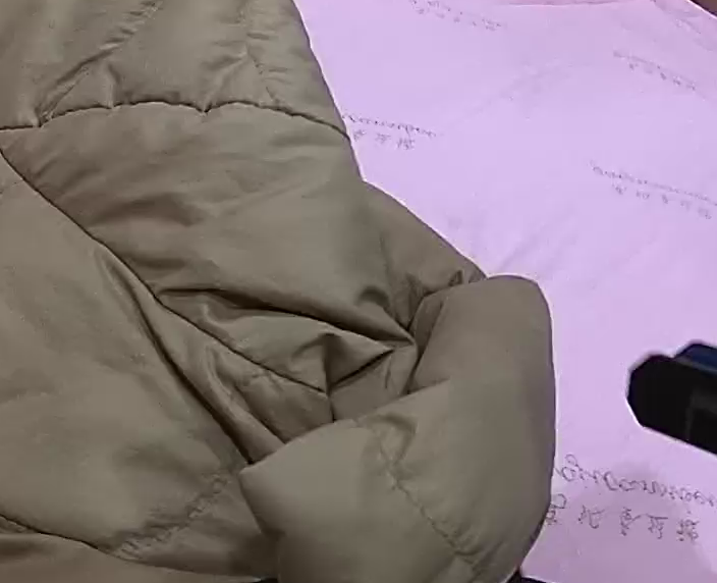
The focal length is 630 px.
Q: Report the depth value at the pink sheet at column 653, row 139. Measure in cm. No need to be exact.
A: Approx. 46 cm
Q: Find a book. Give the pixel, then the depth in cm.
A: This photo doesn't show any book.
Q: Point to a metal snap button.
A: The camera can't see the metal snap button from here.
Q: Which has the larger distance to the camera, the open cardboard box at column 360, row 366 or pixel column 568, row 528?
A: I can't find the open cardboard box in this picture.
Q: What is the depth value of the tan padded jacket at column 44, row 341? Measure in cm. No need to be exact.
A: Approx. 14 cm
